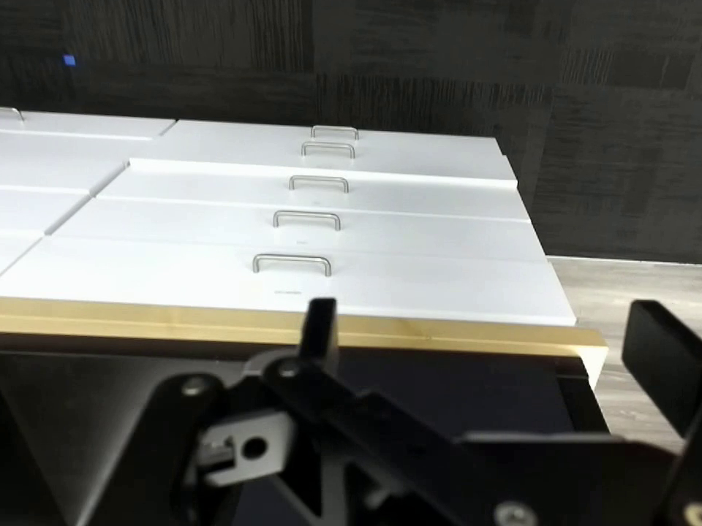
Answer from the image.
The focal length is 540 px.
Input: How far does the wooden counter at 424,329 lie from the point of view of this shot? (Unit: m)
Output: approximately 0.685 m
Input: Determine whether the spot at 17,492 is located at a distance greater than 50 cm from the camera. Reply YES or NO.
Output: YES
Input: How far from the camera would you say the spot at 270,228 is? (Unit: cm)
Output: approximately 90.9 cm
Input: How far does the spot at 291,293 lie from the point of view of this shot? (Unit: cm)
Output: approximately 74.3 cm
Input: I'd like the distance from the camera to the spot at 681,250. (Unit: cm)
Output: approximately 162.7 cm
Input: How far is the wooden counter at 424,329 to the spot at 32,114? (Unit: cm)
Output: approximately 125.2 cm
